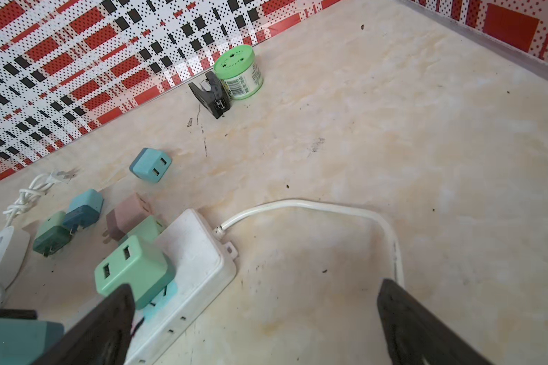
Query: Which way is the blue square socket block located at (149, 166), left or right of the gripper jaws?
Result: left
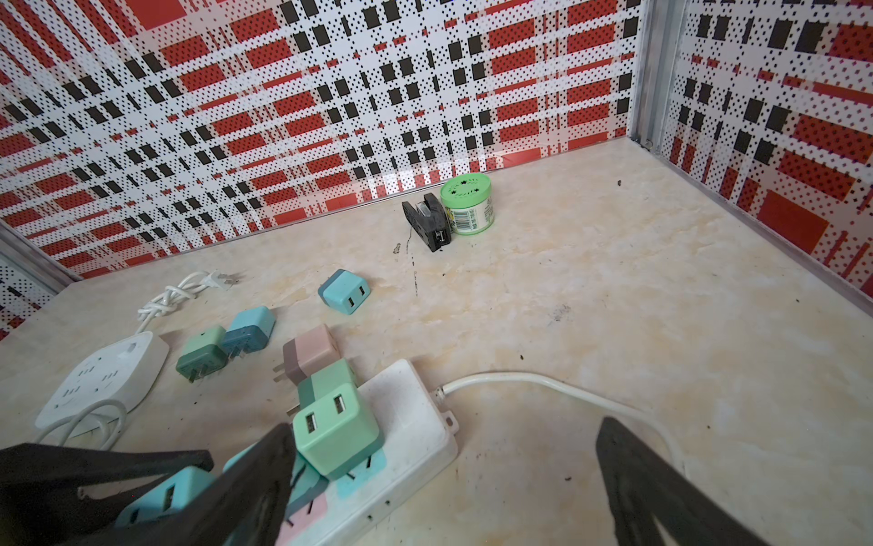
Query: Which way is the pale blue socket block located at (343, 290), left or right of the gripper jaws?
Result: left
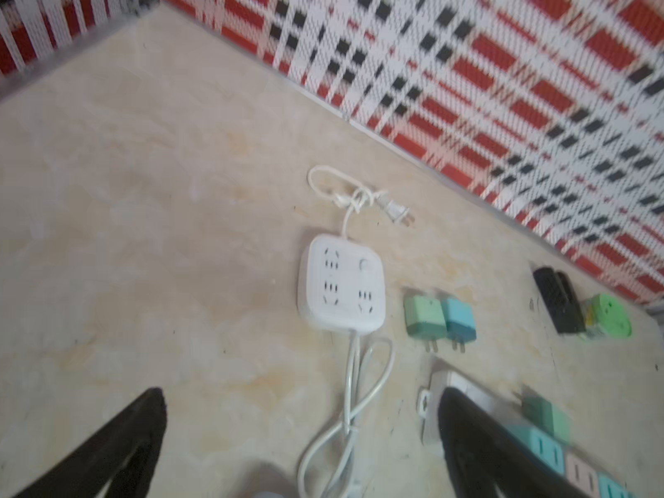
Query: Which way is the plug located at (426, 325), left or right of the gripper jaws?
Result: right
